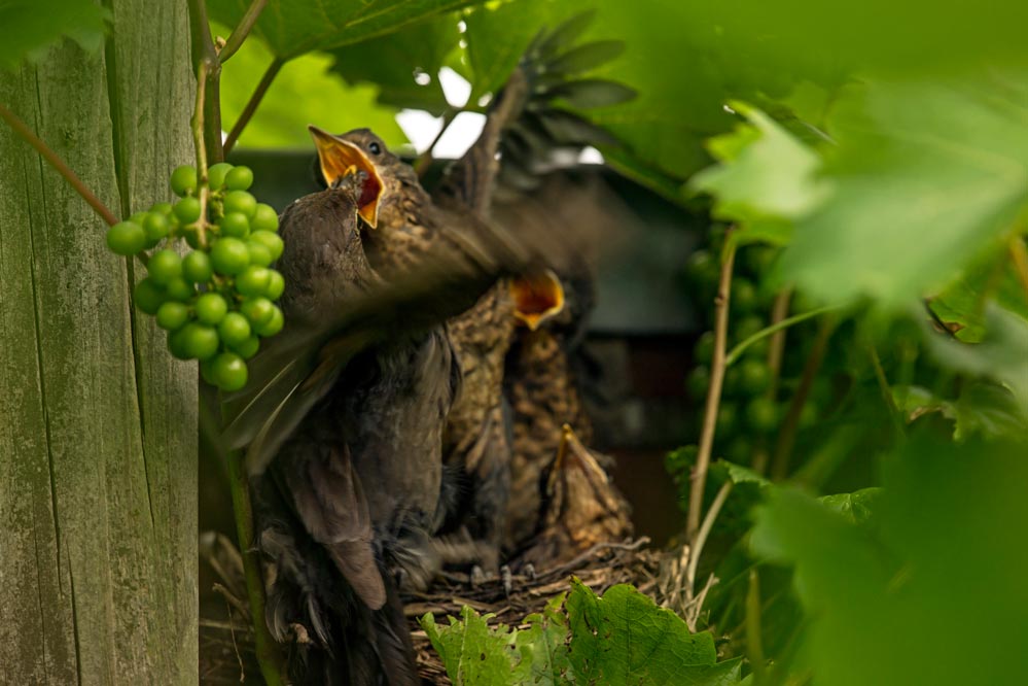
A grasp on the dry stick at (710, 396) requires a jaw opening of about 0.5 cm.
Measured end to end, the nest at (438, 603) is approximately 18.0 cm.
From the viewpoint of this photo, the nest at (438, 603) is 55.1 cm away.
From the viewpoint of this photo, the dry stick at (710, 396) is 56.9 cm away.
